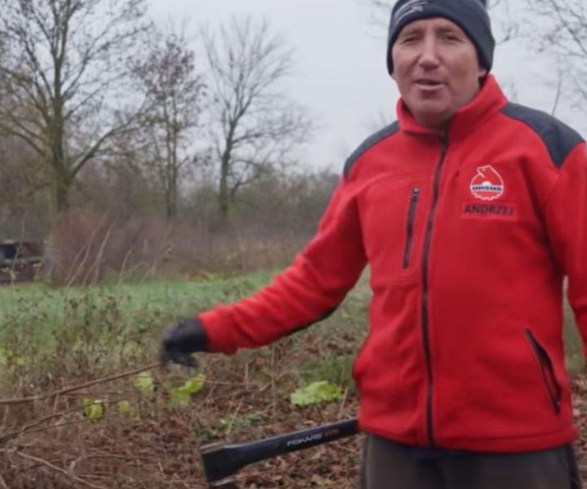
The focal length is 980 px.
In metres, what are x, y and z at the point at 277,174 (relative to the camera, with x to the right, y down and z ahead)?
(-0.65, -2.77, 38.44)

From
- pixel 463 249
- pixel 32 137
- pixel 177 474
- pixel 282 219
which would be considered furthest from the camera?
pixel 282 219

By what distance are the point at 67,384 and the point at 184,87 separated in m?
25.3

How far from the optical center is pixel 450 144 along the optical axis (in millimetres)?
2310

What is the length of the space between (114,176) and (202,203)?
29.6ft

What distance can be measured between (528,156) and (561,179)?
0.09 metres

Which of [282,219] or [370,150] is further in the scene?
[282,219]

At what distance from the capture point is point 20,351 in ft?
19.9

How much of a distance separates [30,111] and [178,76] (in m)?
5.35

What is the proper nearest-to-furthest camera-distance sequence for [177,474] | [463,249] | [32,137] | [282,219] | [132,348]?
[463,249], [177,474], [132,348], [32,137], [282,219]

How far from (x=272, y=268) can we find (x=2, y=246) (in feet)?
25.5

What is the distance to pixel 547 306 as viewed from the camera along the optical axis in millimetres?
2215

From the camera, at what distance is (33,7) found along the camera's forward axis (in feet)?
87.0

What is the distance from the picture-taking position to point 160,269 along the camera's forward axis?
515 inches

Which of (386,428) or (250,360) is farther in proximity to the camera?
(250,360)

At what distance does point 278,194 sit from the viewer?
38237 mm

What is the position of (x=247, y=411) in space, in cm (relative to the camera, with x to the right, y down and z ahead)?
(-34, 121, 707)

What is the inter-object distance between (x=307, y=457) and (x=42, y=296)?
204 cm

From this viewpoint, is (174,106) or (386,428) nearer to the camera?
(386,428)

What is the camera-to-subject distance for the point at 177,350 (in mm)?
2605

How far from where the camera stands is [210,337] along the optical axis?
260 cm

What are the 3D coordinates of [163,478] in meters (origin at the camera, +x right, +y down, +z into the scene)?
(-0.63, 1.13, 4.67)

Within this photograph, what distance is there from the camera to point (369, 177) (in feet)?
8.03
